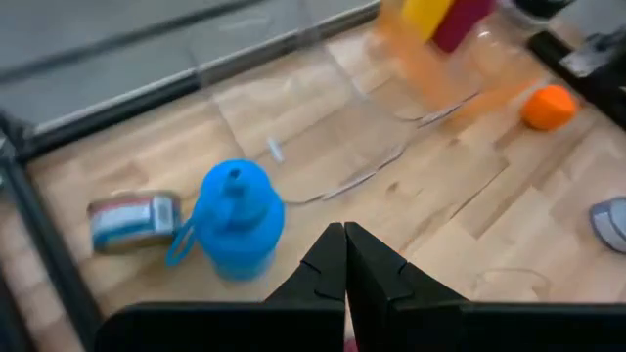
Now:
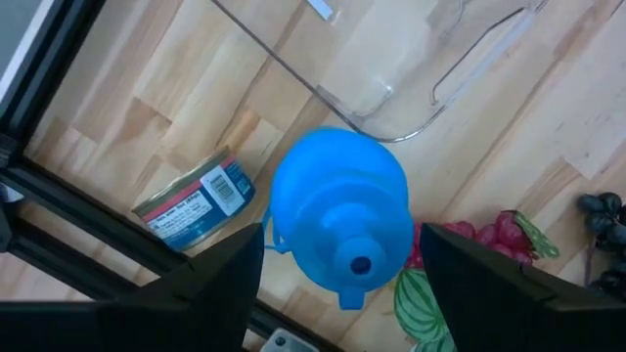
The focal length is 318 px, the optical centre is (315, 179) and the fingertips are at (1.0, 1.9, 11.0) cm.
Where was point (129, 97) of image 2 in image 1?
[130, 159]
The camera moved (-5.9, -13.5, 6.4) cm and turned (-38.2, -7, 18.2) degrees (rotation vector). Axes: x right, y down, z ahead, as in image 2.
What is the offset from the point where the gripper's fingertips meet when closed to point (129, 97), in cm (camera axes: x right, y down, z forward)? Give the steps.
In image 1: (130, 159)
Lens distortion: small
Without the rotation = (130, 159) rotated by (38.2, 7, -18.2) degrees = (110, -14)
Parallax in y = -14 − 97 = -111 px
Pixels from centre = -14 − 179 = -193 px
Depth = (focal length × move down − pixels from centre × move ahead) ÷ parallax = (318 × (-13.5) − (-193) × 6.4) ÷ (-111) = (-4293 − (-1235.2)) ÷ (-111) = -3057.8 ÷ (-111) = 27.5 cm
Right of the camera ≈ -16.3 cm
Down from the camera ≈ -7.2 cm
From the fingertips = (right, down, depth) − fingertips = (-16.3, -7.2, 27.5) − (1.0, 1.9, 11.0) = (-17.3, -9.1, 16.5) cm
Between the fingers? no
